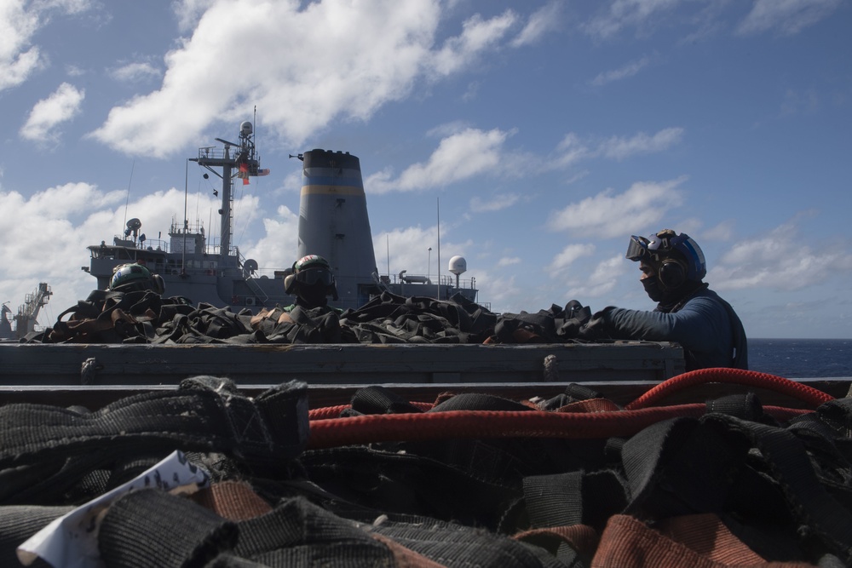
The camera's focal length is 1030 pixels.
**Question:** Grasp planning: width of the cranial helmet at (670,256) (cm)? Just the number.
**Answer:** 21

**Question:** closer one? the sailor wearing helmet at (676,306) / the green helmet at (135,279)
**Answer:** sailor wearing helmet

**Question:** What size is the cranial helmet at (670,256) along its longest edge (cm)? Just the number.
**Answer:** 31

